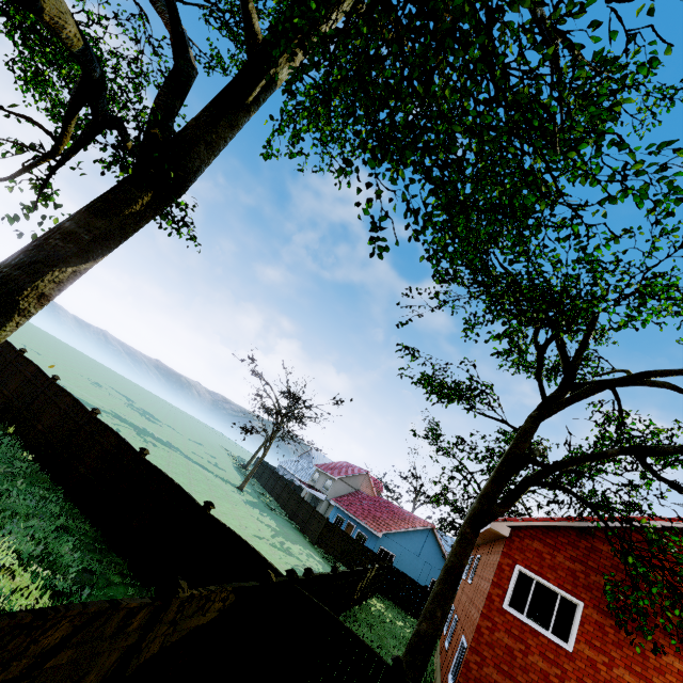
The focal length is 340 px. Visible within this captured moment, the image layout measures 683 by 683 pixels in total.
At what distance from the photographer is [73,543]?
923 cm

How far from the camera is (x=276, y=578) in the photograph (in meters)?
8.02

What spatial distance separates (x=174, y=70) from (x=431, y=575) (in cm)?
4050

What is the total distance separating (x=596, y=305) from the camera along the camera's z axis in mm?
9672

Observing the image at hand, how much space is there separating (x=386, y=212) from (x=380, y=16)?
86.3 inches

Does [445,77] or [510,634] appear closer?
[445,77]

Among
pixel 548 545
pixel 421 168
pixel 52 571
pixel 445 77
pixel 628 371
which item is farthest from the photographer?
pixel 628 371

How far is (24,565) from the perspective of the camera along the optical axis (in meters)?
7.31

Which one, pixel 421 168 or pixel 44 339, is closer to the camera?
pixel 421 168

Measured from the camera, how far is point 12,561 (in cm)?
732

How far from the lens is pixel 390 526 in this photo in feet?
107

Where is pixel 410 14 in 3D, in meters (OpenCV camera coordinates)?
(0.59, -2.79, 2.92)

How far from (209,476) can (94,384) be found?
24.8m

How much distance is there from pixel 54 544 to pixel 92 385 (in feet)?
135

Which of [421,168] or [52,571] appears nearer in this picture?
[421,168]

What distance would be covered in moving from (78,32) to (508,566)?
15.5m

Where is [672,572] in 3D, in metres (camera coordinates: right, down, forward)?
(8.44, 5.89, 8.70)

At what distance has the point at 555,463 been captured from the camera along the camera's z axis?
9227 millimetres

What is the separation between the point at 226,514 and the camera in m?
21.9

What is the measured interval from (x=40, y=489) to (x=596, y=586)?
58.0 ft

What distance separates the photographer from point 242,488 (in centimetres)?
3528

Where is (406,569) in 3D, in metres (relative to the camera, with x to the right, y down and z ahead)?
(6.09, 21.48, 32.19)

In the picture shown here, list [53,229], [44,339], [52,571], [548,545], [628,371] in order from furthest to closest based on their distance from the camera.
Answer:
1. [44,339]
2. [628,371]
3. [548,545]
4. [52,571]
5. [53,229]
